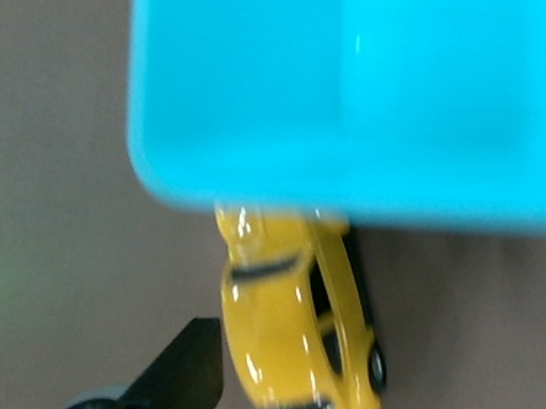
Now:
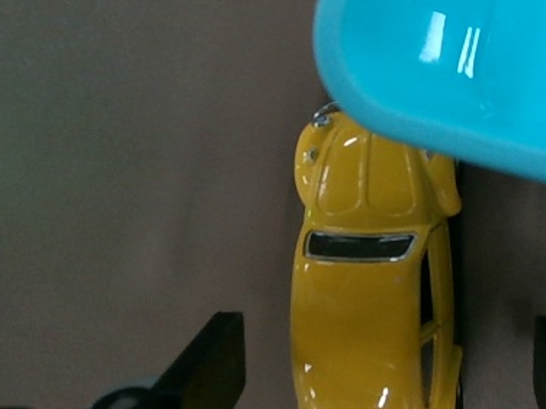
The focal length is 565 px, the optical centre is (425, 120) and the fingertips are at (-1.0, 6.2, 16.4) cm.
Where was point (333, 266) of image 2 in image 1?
[248, 288]
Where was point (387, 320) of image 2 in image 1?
[289, 322]
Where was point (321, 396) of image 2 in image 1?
[261, 384]
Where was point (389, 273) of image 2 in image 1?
[284, 287]
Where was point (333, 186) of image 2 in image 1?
[240, 227]
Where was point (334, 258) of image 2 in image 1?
[248, 282]
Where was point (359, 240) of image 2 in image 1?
[263, 265]
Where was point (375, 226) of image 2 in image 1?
[273, 252]
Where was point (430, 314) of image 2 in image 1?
[328, 309]
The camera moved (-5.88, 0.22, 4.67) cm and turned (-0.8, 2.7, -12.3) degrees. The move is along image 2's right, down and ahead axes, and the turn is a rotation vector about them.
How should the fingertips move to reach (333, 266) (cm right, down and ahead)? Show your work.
Match in image 1: (248, 288)
Lens distortion: small
With the camera's turn undone = (248, 288) rotated by (0.8, -2.7, 12.3) degrees = (188, 237)
Parallax in x = 188 − 333 = -145 px
Pixels from centre = 188 − 425 = -237 px
Depth = (focal length × move right − pixels from centre × move ahead) ÷ parallax = (565 × (-5.88) − (-237) × 4.67) ÷ (-145) = (-3322.2 − (-1106.79)) ÷ (-145) = -2215.41 ÷ (-145) = 15.3 cm
Right of the camera = (x − centre x) × depth ÷ focal length = (333 − 425) × 15.3 ÷ 565 = -2.5 cm
Down from the camera = (y − centre y) × depth ÷ focal length = (266 − 120) × 15.3 ÷ 565 = 4.0 cm
Offset = (right, down, depth) − fingertips = (-2.5, 4.0, 15.3) − (-1.0, 6.2, 16.4) = (-1.5, -2.2, -1.1) cm
Would closing now pinch that exact spot? no
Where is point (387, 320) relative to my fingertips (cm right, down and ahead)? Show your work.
Match in image 1: (289, 322)
Lens distortion: small
With the camera's turn undone = (289, 322) rotated by (0.8, -2.7, 12.3) degrees = (222, 279)
Parallax in x = 222 − 387 = -165 px
Pixels from centre = 222 − 425 = -203 px
Depth = (focal length × move right − pixels from centre × move ahead) ÷ parallax = (565 × (-5.88) − (-203) × 4.67) ÷ (-165) = (-3322.2 − (-948.01)) ÷ (-165) = -2374.19 ÷ (-165) = 14.4 cm
Right of the camera = (x − centre x) × depth ÷ focal length = (387 − 425) × 14.4 ÷ 565 = -1.0 cm
Down from the camera = (y − centre y) × depth ÷ focal length = (320 − 120) × 14.4 ÷ 565 = 5.1 cm
Offset = (right, down, depth) − fingertips = (-1.0, 5.1, 14.4) − (-1.0, 6.2, 16.4) = (0.0, -1.1, -2.0) cm
Would closing now pinch that exact spot? maybe
